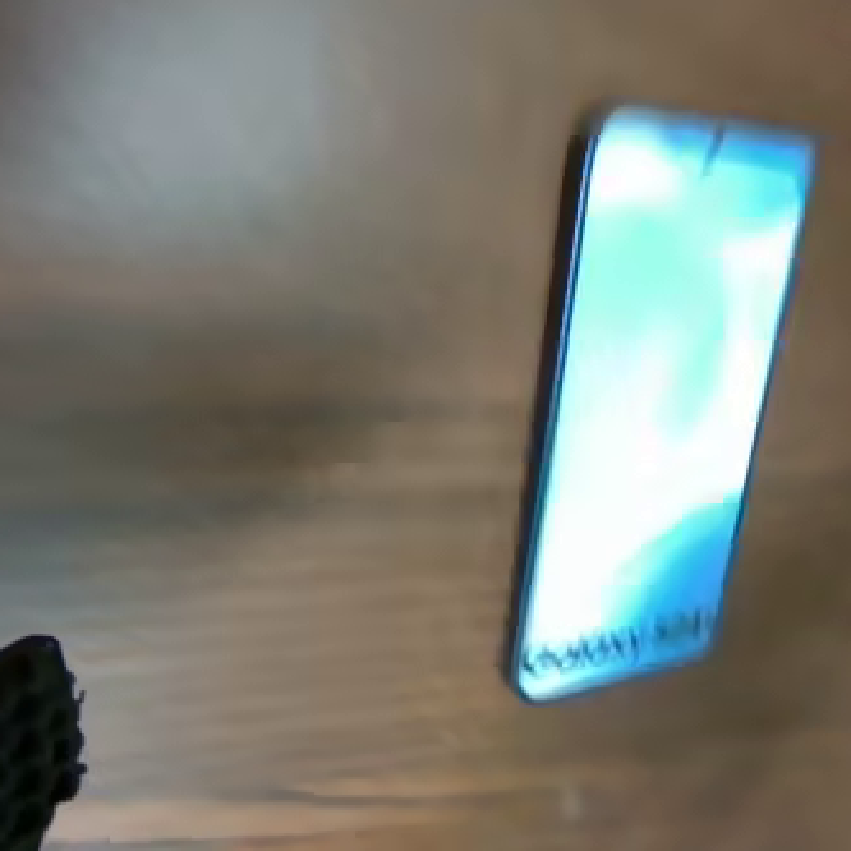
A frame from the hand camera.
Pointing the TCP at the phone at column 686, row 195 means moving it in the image up.
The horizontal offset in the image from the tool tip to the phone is 2.1 inches right.
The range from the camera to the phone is 8.4 inches.
